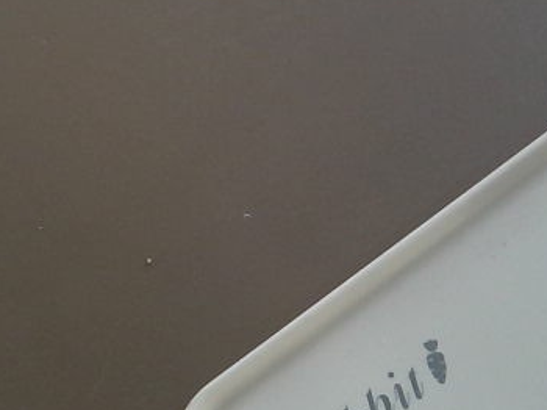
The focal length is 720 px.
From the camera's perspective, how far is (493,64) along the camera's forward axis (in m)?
0.32

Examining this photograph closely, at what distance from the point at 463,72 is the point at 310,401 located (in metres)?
0.15

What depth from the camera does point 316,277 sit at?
0.30 m

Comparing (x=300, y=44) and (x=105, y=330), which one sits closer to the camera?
(x=105, y=330)

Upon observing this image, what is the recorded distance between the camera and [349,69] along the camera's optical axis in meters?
0.32

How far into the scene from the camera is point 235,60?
0.33m

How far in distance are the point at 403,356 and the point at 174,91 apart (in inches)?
5.99

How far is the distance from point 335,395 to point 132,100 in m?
0.16

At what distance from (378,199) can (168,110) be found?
0.10 meters

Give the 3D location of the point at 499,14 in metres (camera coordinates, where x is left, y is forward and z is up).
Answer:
(-0.096, 0.324, 0.081)

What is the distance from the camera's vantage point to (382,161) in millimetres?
312

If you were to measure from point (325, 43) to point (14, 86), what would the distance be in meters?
0.14

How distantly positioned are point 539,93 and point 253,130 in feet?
0.40

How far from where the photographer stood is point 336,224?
0.31 metres

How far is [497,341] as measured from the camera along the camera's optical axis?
289 millimetres

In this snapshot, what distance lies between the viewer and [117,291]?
1.005 feet

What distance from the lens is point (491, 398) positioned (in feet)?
0.93

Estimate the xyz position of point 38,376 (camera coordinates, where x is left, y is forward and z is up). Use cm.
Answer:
(10.1, 30.0, -7.3)

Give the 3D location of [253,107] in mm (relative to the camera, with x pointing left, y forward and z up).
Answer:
(9, 322, 43)

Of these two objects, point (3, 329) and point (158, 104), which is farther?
point (158, 104)

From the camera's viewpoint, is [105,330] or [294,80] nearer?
[105,330]
